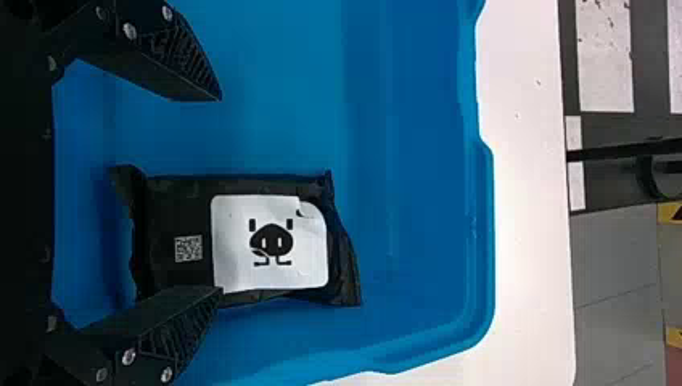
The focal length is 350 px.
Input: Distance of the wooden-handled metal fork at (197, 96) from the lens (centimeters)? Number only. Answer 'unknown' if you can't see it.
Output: unknown
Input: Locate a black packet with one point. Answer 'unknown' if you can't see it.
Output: (180, 209)
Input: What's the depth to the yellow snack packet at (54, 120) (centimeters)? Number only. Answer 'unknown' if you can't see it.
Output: unknown
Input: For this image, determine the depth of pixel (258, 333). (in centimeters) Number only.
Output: 18.8
